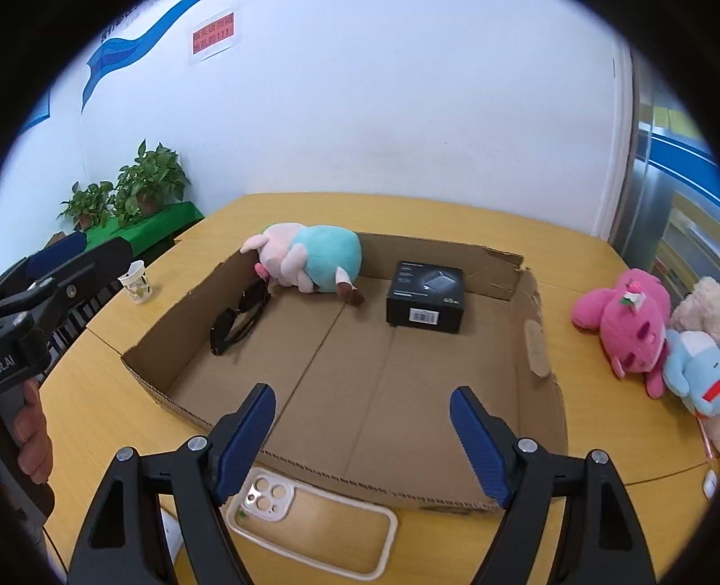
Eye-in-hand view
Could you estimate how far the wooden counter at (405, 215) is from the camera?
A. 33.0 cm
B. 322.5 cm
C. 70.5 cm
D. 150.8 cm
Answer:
C
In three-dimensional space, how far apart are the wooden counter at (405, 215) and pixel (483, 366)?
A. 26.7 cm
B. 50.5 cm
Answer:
B
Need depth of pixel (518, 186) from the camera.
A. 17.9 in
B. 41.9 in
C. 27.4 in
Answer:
C
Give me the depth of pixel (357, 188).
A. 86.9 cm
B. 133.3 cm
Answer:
A
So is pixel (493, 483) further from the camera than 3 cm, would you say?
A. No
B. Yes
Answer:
B
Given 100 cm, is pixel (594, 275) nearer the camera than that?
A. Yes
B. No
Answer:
A
